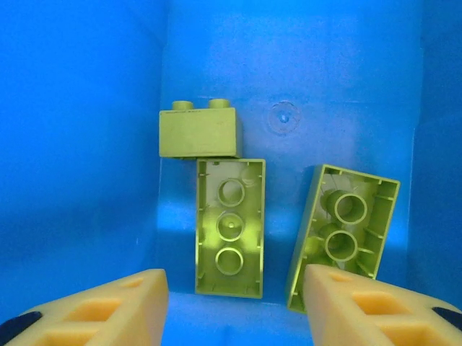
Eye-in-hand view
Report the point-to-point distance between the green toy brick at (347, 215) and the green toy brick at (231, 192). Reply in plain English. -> It comes to 0.052 metres.
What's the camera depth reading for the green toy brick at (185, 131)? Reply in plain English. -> Looks like 0.113 metres.
